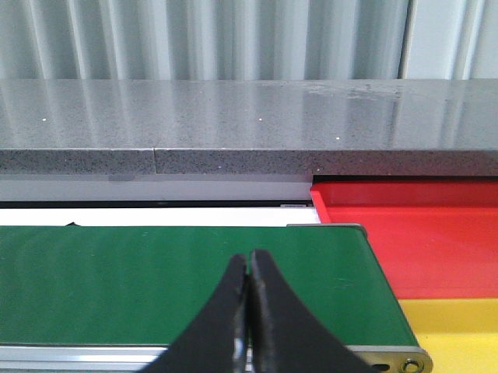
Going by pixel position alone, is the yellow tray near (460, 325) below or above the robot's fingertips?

below

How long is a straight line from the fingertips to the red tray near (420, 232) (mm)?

428 mm

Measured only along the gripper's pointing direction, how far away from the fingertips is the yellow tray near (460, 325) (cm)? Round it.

16 cm

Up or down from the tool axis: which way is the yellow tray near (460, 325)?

down

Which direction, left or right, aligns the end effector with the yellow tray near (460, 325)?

right

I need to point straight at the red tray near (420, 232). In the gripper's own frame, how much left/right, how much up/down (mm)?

219 mm right / 165 mm down

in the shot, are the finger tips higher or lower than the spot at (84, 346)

higher

